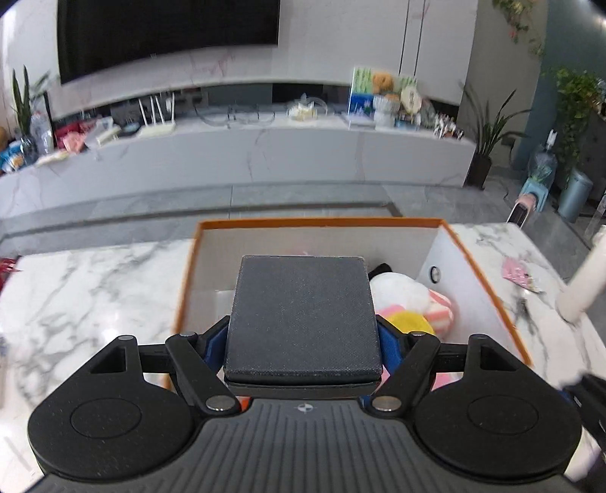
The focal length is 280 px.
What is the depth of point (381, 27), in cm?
105.2
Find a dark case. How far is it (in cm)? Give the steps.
Location: (303, 319)
Edge pixels: (228, 326), (378, 329)
Size in pixels = sqrt((378 - 228)**2 + (329 - 326)**2) = 150 px
True size ~ 6.1 cm
Distance from the camera = focal length * true size / size in pixels = 280 * 6.1 / 150 = 11.4 cm
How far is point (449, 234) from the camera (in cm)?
29.6
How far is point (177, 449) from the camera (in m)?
0.04
